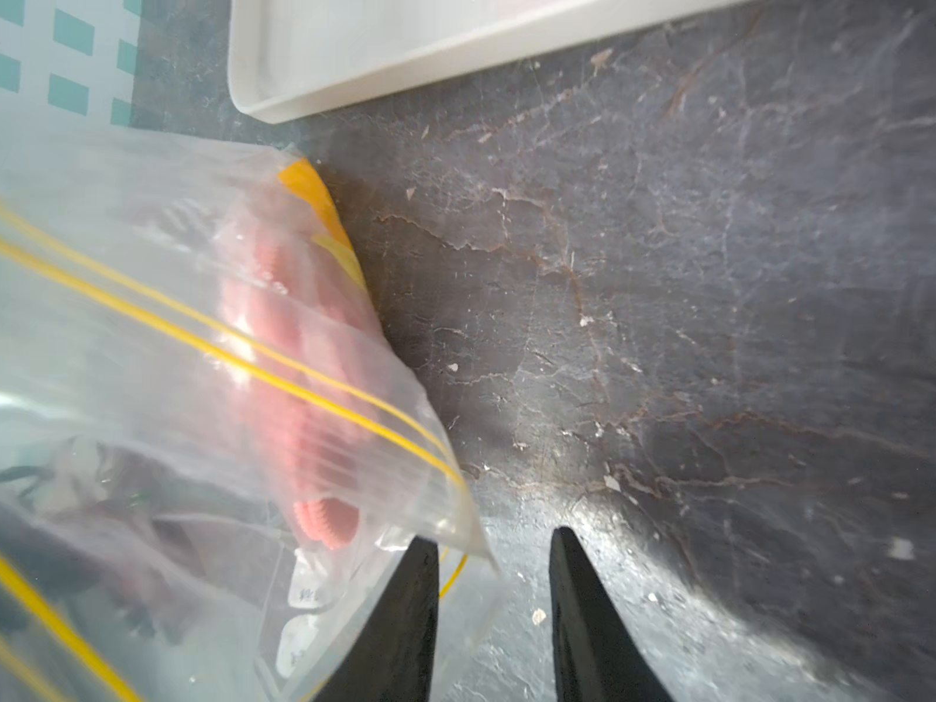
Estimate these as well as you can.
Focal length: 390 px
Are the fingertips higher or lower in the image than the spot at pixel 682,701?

In the image, the fingertips appear higher than the spot at pixel 682,701.

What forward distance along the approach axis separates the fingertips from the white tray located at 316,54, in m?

I'd say 0.193 m.

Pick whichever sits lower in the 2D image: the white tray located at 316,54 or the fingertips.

The fingertips are lower in the 2D image.

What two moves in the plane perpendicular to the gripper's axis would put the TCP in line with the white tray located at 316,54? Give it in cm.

Move 9.6 cm left and 12.2 cm up.

